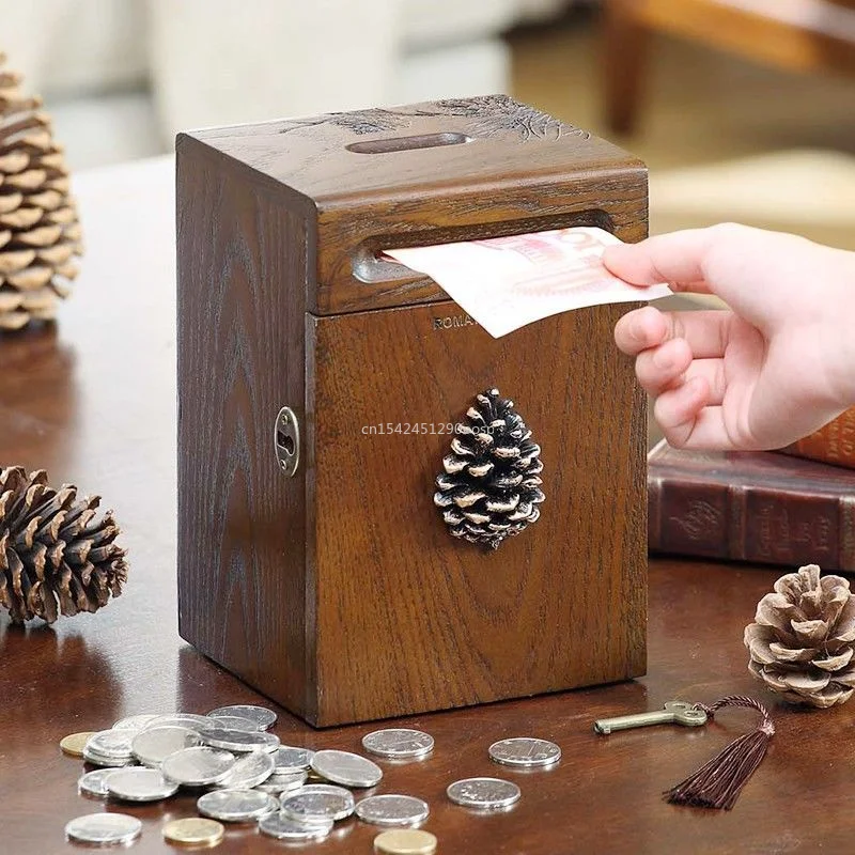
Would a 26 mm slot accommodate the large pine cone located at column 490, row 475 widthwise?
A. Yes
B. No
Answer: B
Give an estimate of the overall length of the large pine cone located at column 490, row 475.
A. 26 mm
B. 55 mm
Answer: B
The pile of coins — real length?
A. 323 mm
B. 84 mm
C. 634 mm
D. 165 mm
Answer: D
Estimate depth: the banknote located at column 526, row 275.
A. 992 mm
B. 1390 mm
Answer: A
